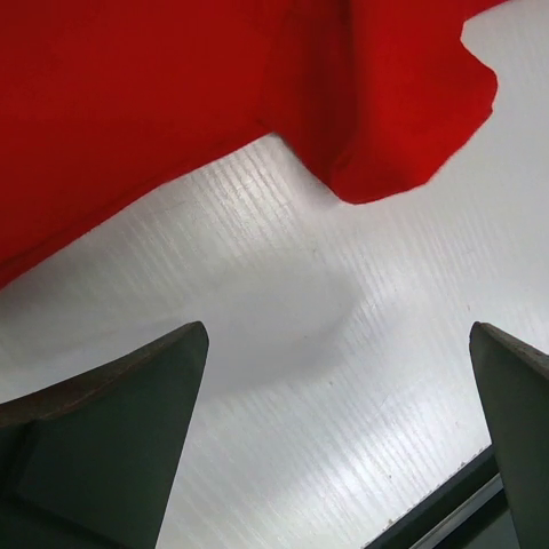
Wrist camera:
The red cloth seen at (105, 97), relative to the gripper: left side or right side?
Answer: left
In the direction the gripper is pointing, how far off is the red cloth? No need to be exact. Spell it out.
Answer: five centimetres
